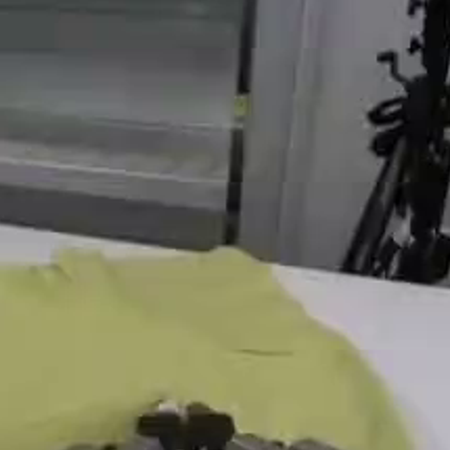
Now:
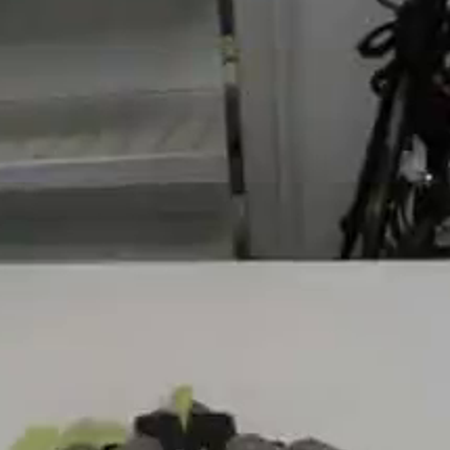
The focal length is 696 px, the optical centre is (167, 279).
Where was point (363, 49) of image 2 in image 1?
[374, 117]
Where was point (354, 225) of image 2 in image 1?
hidden
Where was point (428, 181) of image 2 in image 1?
[410, 242]
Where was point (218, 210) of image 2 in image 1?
[213, 240]
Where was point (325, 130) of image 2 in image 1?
[330, 188]
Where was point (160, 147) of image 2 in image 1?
[168, 171]
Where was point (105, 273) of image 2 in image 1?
[89, 251]
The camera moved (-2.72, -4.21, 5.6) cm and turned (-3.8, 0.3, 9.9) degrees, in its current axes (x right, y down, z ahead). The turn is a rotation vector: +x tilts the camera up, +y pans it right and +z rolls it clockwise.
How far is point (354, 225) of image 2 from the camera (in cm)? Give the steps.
Match in image 1: hidden, so can't triangulate
Estimated depth ≈ 124.7 cm
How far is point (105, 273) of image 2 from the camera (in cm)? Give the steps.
Match in image 1: (89, 251)
Lens distortion: small
With the camera's turn undone = (89, 251) rotated by (3.8, -0.3, -9.9) degrees = (77, 219)
Parallax in y = 219 - 273 = -54 px
Pixels from centre = 219 - 279 = -60 px
Depth = (focal length × move down - pixels from centre × move ahead) / parallax = (696 × (-4.21) - (-60) × 5.6) / (-54) = (-2930.16 - (-336)) / (-54) = -2594.16 / (-54) = 48.0 cm
